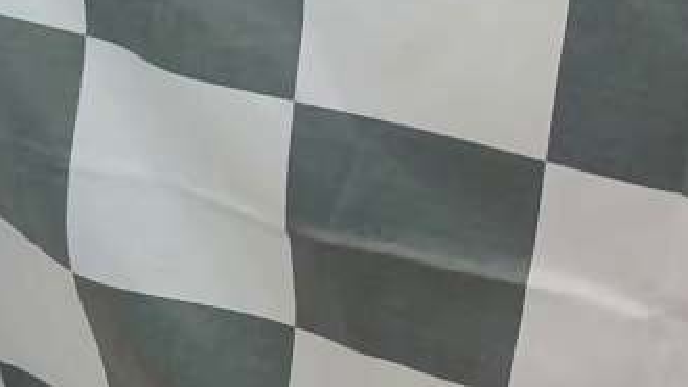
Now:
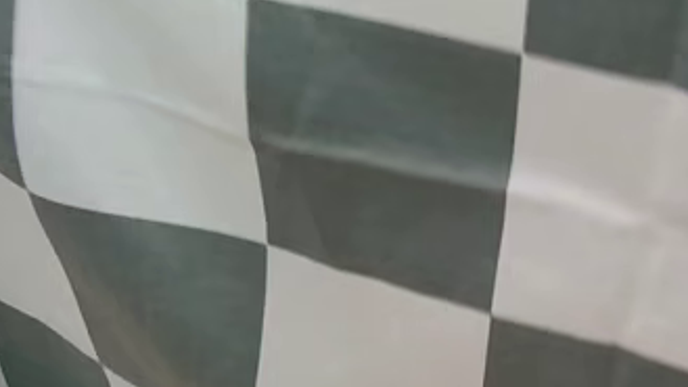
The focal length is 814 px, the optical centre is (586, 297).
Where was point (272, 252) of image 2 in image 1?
[299, 334]
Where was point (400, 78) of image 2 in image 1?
[431, 179]
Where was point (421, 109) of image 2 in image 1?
[449, 208]
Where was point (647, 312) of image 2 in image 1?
out of view
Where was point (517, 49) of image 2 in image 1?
[541, 158]
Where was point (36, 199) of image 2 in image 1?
[79, 279]
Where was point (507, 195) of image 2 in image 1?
[526, 289]
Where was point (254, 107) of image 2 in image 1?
[293, 201]
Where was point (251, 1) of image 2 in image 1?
[298, 107]
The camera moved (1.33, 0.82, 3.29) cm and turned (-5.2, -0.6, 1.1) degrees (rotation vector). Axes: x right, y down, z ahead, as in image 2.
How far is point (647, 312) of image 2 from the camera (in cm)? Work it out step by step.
In image 1: out of view, so can't triangulate
Depth by eye ≈ 46.6 cm
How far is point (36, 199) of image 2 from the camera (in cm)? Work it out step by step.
In image 1: (79, 279)
Lens distortion: too large to triangulate
Depth by eye ≈ 53.4 cm
